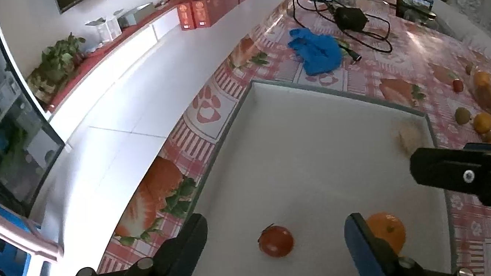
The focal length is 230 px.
A tray lid slides in from the camera's right side. Which is hidden first: the small red fruit at (275, 242) or the orange at (384, 225)? -> the orange
Suppose someone rolled the orange at (384, 225) directly at the small red fruit at (275, 242). Would it head toward the right or left of the photo? -> left
